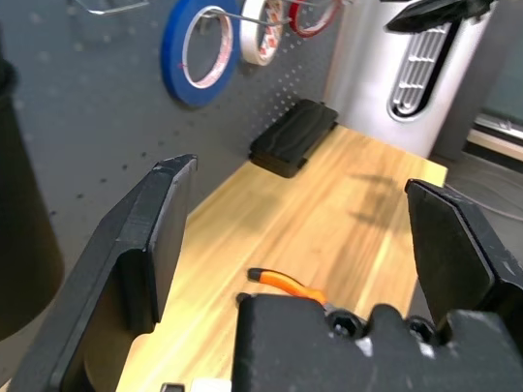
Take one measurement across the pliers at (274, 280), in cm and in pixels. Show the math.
Actual size ≈ 9.1 cm
Edge pixels: (248, 271), (325, 297)
Size in the image = sqrt((325 - 248)^2 + (297 - 271)^2) = 81 px
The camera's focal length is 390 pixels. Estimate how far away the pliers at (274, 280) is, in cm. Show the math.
Distance from the camera = focal length * actual size / size in the image = 390 * 9.1 / 81 = 43.8 cm
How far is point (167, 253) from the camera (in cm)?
9.4
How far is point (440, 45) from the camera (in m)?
0.912
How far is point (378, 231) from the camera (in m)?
0.533
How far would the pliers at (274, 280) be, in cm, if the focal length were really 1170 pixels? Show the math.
Distance from the camera = focal length * actual size / size in the image = 1170 * 9.1 / 81 = 131.4 cm
